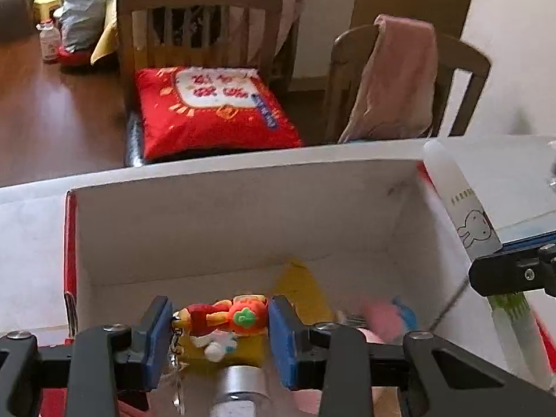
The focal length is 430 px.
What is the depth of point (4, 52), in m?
2.51
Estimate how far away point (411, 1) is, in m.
2.00
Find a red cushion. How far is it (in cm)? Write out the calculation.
Position in the image: (190, 108)
Endpoints: (142, 115), (278, 103)
Apparent span = √((278 - 142)² + (115 - 103)²) = 137 px
Real span ≈ 32.5 cm
Distance from the camera = focal length · real span / apparent span = 430 · 32.5 / 137 = 102.0 cm
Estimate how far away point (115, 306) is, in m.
0.33
